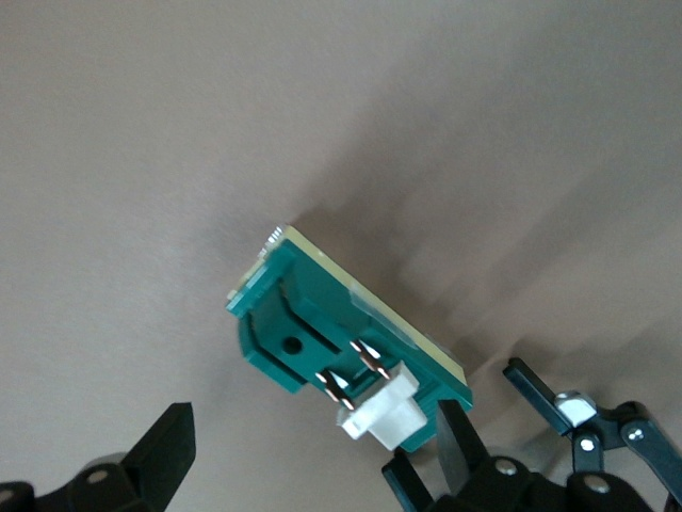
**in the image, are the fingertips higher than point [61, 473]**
yes

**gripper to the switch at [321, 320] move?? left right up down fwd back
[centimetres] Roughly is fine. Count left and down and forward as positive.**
[+0, -4, +0]

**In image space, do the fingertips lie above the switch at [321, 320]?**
no

